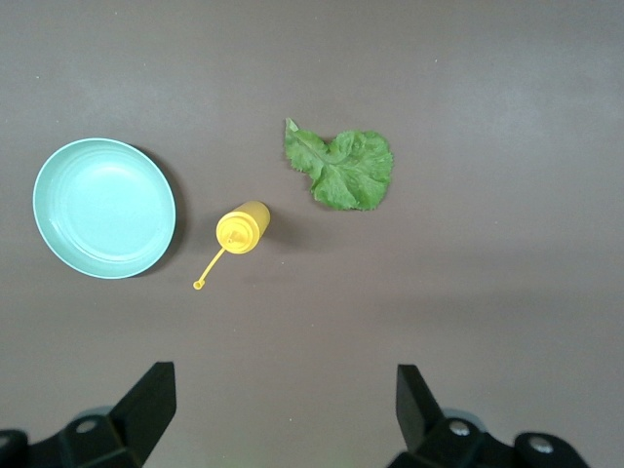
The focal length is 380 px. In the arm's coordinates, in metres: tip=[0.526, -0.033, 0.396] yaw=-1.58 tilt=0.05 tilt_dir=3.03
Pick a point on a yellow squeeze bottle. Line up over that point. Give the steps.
Yellow squeeze bottle: at (241, 228)
Going straight down, the gripper lands at: (305, 232)
Gap right in the picture: about -0.065 m
Gap up in the picture: about 0.028 m
Picture right, in the arm's axes = (cos(yaw), sin(yaw)) = (cos(-1.58), sin(-1.58)) = (-0.009, -1.000)
Picture up, in the arm's axes = (-sin(yaw), cos(yaw)) = (1.000, -0.009)
Move = gap right * picture right + gap up * picture up = -0.065 * (-0.009, -1.000) + 0.028 * (1.000, -0.009) = (0.029, 0.065) m
Goal = tip + move = (0.526, -0.033) + (0.029, 0.065) = (0.555, 0.032) m
Distance to move = sqrt(0.029^2 + 0.065^2) = 0.071 m
Lined up before the move (within 0.02 m)? 0.071 >= 0.02, so no
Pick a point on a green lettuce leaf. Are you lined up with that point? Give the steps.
Green lettuce leaf: at (349, 170)
Going straight down, the gripper lands at: (305, 232)
Gap right in the picture: about 0.062 m
Gap up in the picture: about 0.090 m
Picture right, in the arm's axes = (cos(yaw), sin(yaw)) = (cos(-1.58), sin(-1.58)) = (-0.009, -1.000)
Picture up, in the arm's axes = (-sin(yaw), cos(yaw)) = (1.000, -0.009)
Move = gap right * picture right + gap up * picture up = 0.062 * (-0.009, -1.000) + 0.090 * (1.000, -0.009) = (0.089, -0.063) m
Goal = tip + move = (0.526, -0.033) + (0.089, -0.063) = (0.615, -0.096) m
Distance to move = sqrt(0.089^2 + (-0.063)^2) = 0.109 m
Lined up (within 0.02 m)? 0.109 >= 0.02, so no
